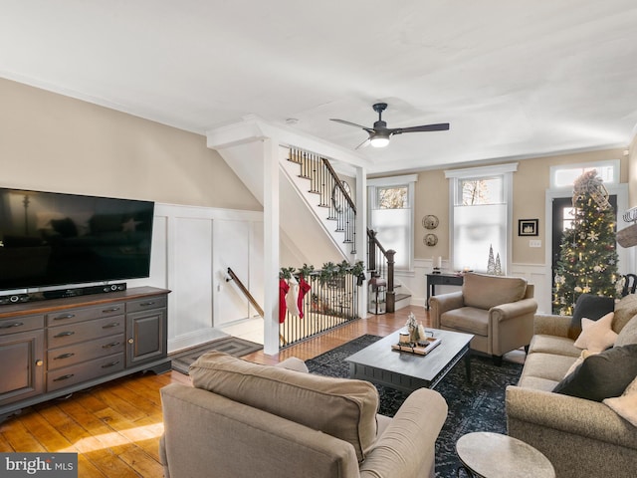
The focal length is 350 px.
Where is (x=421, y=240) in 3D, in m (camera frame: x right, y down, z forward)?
(2.13, 0.03, 7.20)

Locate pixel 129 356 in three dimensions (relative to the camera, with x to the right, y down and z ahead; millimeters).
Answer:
(-1860, 1153, 3428)

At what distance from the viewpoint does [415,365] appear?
2.69m

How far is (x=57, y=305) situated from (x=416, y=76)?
368cm

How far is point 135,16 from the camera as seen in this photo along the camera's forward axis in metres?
2.21

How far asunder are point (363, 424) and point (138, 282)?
361 cm

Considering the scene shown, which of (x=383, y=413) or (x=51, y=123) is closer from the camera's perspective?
(x=383, y=413)

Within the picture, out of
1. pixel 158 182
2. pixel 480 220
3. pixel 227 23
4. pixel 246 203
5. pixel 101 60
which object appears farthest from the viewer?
pixel 480 220

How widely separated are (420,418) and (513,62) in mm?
2793

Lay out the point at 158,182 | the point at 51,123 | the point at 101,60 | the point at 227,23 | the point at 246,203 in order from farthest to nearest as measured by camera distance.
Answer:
the point at 246,203 > the point at 158,182 > the point at 51,123 > the point at 101,60 > the point at 227,23

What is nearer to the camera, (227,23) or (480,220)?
(227,23)

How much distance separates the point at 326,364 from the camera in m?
3.87

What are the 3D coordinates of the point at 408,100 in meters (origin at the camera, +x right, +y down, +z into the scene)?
(0.93, -1.43, 3.58)

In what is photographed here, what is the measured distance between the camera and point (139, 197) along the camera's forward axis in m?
4.05

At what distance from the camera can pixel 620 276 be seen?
427 cm

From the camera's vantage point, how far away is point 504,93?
133 inches

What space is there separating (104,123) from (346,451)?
407 centimetres

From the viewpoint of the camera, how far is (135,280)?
3984 millimetres

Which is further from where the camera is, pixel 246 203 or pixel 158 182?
pixel 246 203

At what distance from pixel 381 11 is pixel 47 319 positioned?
11.3ft

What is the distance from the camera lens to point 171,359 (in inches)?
158

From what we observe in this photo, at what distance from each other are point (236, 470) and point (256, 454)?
0.45 feet

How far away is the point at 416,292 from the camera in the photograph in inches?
285
